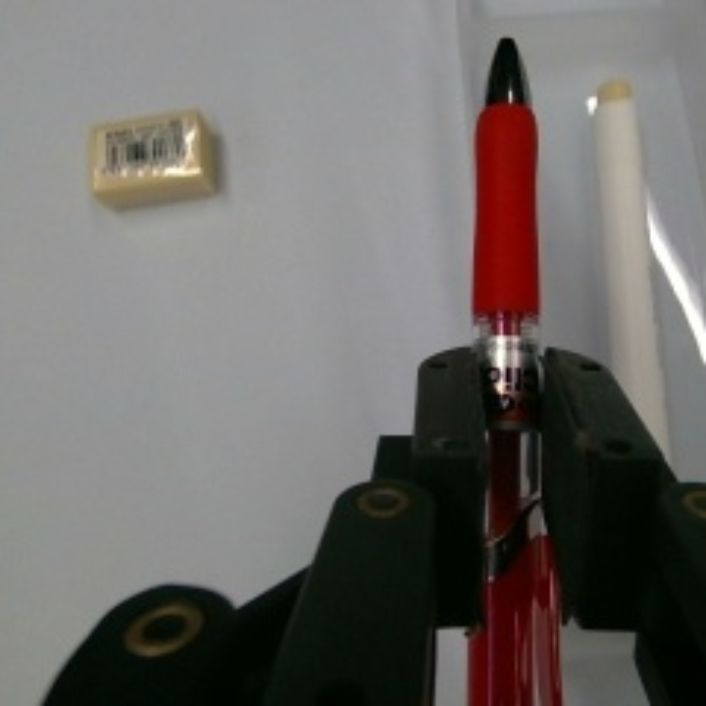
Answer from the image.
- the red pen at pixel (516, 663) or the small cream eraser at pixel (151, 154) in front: The red pen.
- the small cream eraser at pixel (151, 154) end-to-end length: 3.4 centimetres.
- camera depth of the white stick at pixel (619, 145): 18.3 centimetres.
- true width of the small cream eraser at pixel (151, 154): 2.4 centimetres.
